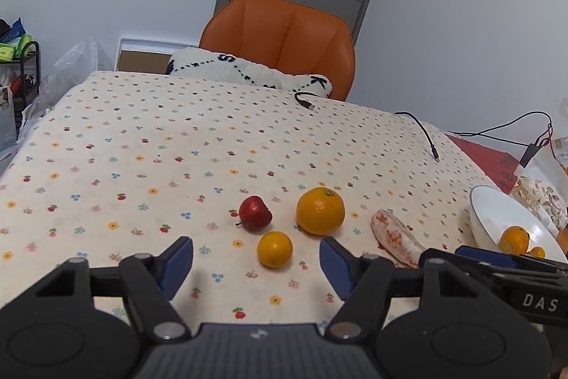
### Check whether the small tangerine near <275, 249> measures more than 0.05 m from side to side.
No

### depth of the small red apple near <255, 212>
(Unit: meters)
I'd say 0.215 m.

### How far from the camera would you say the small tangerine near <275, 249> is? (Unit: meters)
That's 0.191 m.

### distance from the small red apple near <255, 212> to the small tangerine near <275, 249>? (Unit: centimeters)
It's about 3.4 cm.

